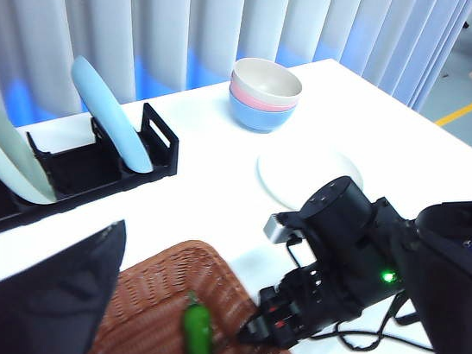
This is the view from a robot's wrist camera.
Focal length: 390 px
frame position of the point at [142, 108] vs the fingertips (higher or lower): higher
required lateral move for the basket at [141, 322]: left
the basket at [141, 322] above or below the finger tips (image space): below
